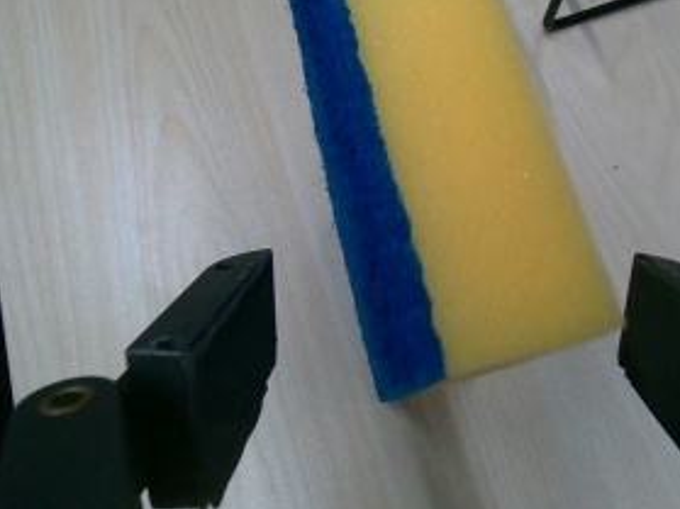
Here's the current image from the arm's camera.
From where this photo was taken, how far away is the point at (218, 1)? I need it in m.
Around 0.221 meters.
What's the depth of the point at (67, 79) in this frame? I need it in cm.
Around 21.7 centimeters.
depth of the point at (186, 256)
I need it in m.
Around 0.193 meters.
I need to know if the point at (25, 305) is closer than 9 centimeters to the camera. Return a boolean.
False
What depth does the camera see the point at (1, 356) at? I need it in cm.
Around 29.2 centimeters.
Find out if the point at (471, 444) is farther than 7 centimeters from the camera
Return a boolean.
True
